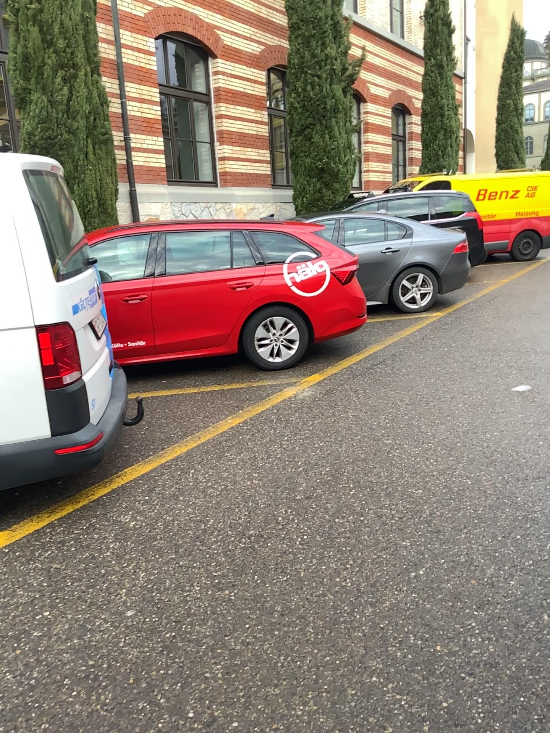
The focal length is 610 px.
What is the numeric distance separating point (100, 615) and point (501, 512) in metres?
1.93

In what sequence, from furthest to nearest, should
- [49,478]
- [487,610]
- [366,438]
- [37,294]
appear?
[366,438]
[49,478]
[37,294]
[487,610]

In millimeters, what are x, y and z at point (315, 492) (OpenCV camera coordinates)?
(227, 737, 3344)

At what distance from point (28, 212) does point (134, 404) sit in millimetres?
2327

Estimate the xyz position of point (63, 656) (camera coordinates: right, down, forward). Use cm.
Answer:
(-77, 108, 221)

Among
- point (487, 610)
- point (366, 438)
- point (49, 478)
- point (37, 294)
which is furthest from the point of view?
point (366, 438)

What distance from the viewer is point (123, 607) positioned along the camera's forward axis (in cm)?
247

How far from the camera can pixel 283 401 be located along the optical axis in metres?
4.91

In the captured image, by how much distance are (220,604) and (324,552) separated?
55cm

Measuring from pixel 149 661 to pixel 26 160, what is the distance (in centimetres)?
231

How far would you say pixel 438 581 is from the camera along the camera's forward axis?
2.51 m

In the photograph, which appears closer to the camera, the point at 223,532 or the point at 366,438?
the point at 223,532

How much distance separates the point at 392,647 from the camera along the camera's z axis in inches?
84.9

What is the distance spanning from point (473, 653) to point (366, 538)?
80cm

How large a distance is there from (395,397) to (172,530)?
7.91 ft

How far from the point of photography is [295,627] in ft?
7.48

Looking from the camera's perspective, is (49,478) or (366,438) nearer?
(49,478)

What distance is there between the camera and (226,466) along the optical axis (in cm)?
374

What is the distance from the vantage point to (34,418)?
298 centimetres

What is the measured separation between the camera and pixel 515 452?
369 centimetres

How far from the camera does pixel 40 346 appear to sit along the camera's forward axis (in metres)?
2.92

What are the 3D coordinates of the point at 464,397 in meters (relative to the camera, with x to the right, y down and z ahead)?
(1.48, 0.31, 4.73)
